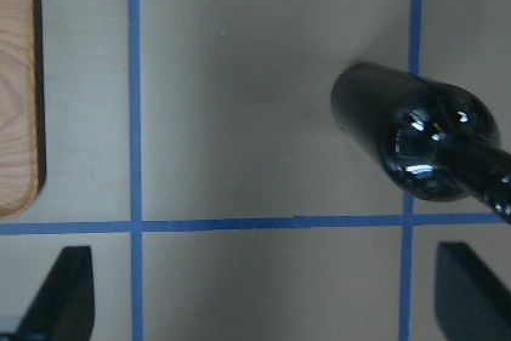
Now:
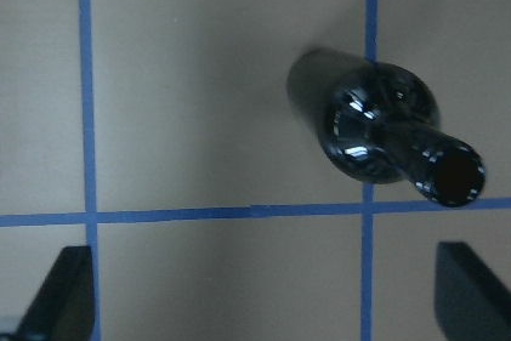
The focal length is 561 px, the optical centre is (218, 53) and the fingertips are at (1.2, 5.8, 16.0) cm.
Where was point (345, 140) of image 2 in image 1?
[406, 158]
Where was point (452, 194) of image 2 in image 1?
out of view
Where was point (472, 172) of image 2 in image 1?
out of view
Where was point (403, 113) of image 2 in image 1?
[467, 134]
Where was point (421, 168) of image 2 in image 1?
[501, 193]
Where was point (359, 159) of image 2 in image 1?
[419, 177]
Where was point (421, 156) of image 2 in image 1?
[500, 182]
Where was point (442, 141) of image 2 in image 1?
out of view
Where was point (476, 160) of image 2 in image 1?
out of view
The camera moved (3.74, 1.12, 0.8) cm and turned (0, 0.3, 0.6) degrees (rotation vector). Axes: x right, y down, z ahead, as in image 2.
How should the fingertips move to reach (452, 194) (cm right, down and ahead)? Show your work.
In image 1: out of view, so can't triangulate
Depth by eye: about 23.5 cm
Right of the camera = (x - centre x) * depth / focal length = (452 - 218) * 23.5 / 561 = 9.8 cm
Down from the camera = (y - centre y) * depth / focal length = (194 - 53) * 23.5 / 561 = 5.9 cm
From the fingertips = (right, down, depth) - fingertips = (9.8, 5.9, 23.5) - (1.2, 5.8, 16.0) = (8.6, 0.1, 7.5) cm
Between the fingers? no
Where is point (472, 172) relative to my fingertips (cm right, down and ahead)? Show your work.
In image 1: out of view, so can't triangulate
Depth by eye: about 23.4 cm
Right of the camera = (x - centre x) * depth / focal length = (472 - 218) * 23.4 / 561 = 10.6 cm
Down from the camera = (y - centre y) * depth / focal length = (172 - 53) * 23.4 / 561 = 5.0 cm
From the fingertips = (right, down, depth) - fingertips = (10.6, 5.0, 23.4) - (1.2, 5.8, 16.0) = (9.4, -0.8, 7.4) cm
Between the fingers? no
